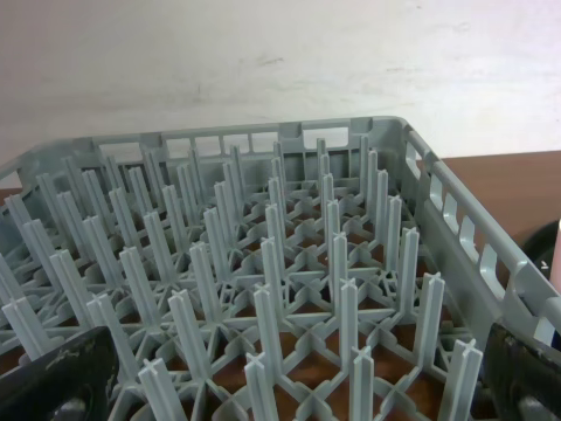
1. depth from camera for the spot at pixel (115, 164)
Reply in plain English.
Along the camera's viewing axis, the spot at pixel (115, 164) is 538 mm out.
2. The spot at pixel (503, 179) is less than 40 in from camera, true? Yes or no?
Yes.
